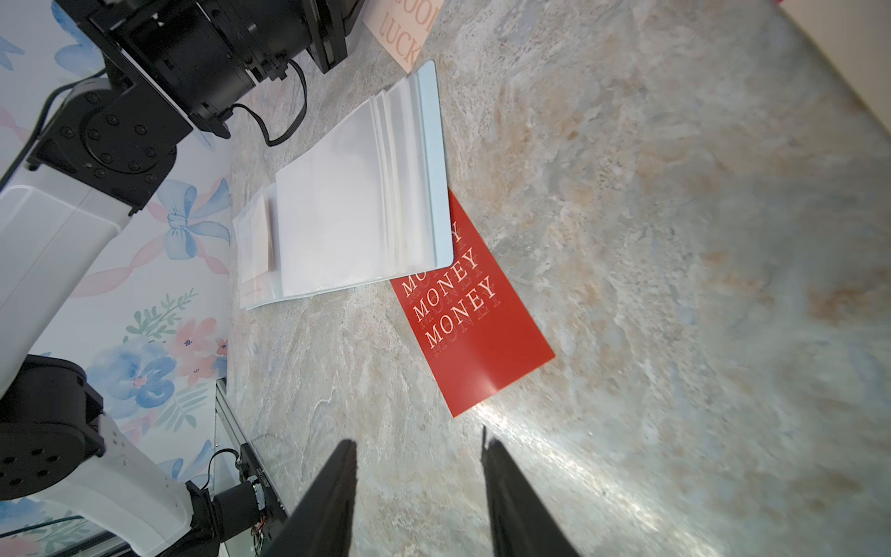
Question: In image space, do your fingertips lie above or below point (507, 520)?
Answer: above

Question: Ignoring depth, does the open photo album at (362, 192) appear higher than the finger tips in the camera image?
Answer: yes

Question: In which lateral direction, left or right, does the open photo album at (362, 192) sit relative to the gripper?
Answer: left

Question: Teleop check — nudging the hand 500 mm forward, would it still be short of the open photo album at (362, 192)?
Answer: no

